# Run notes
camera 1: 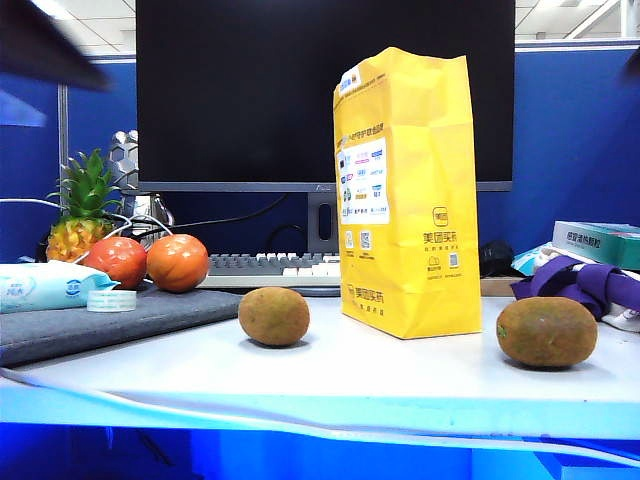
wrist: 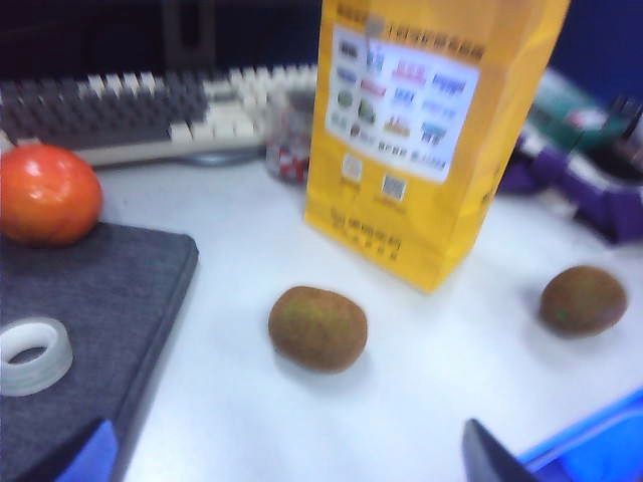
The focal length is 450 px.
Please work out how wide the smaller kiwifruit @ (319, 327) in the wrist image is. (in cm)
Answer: 6.9
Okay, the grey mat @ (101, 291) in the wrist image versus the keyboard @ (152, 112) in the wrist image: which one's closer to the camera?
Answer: grey mat
